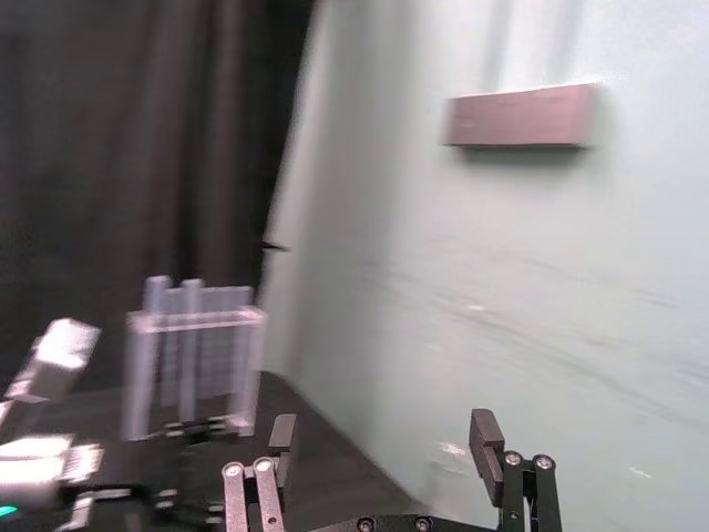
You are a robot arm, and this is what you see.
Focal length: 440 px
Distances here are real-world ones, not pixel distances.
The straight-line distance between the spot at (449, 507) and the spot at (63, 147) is 1.179 metres.
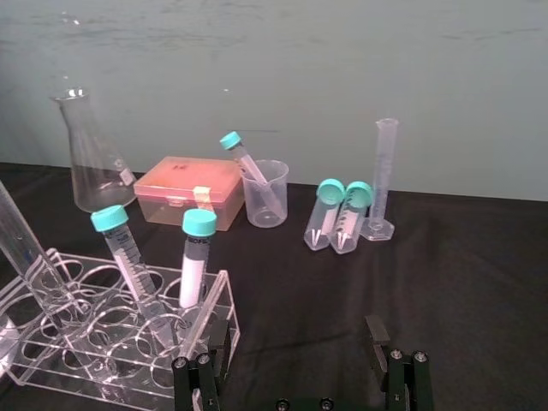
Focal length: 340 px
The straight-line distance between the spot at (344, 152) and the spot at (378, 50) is 0.207 metres.
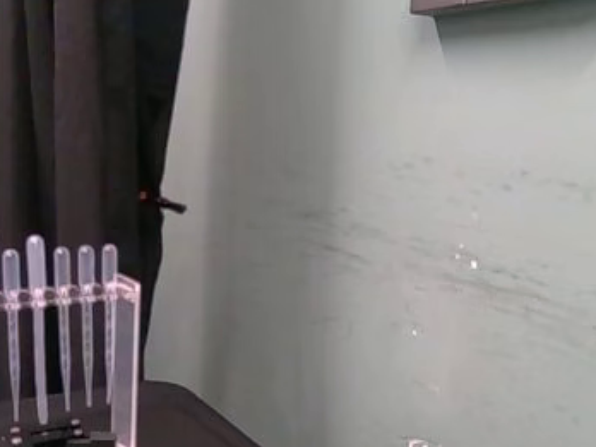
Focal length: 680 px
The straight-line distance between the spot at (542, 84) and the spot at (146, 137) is 0.709 metres.
